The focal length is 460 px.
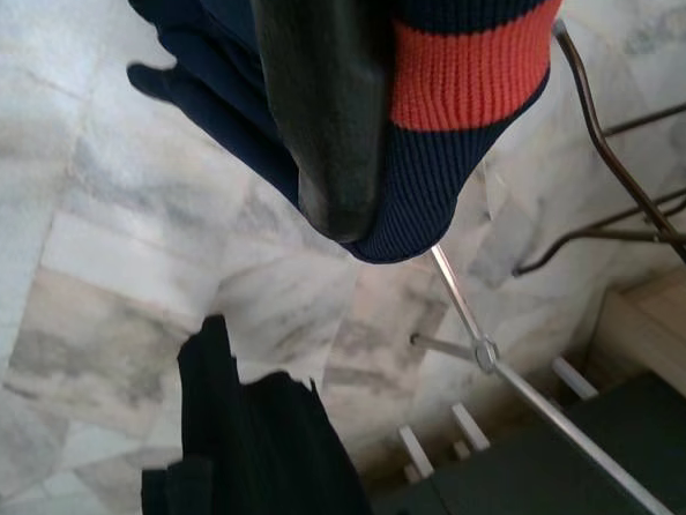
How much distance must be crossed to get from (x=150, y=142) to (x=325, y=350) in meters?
0.598

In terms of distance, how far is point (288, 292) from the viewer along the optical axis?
969 millimetres

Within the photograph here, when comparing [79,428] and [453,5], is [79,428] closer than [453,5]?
No

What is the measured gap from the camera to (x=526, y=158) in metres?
0.995

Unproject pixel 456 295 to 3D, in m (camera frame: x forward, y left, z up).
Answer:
(0.889, -0.221, -0.072)

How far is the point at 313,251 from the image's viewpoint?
937 mm

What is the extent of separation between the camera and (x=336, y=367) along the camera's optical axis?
113.4cm

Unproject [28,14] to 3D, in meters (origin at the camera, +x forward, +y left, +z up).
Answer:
(0.606, 0.411, 0.318)

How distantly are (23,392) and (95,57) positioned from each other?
0.643 metres

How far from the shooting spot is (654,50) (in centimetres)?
97.3

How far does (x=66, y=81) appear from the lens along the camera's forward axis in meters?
0.656

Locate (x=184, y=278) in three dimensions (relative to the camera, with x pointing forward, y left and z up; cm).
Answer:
(87.2, 30.0, -4.0)

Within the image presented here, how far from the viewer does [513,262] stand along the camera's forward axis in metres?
1.152

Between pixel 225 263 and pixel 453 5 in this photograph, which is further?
pixel 225 263

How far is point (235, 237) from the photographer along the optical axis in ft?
2.836

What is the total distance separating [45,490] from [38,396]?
0.305 metres

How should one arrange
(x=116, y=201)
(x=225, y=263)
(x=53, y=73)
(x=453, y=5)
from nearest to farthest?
(x=453, y=5) → (x=53, y=73) → (x=116, y=201) → (x=225, y=263)

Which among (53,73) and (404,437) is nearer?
(53,73)

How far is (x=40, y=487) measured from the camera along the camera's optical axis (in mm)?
1027

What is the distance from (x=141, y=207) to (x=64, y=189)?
115 mm

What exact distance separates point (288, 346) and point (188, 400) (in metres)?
0.367

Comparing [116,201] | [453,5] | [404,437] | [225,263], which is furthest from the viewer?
[404,437]

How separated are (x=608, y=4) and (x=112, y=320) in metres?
1.126
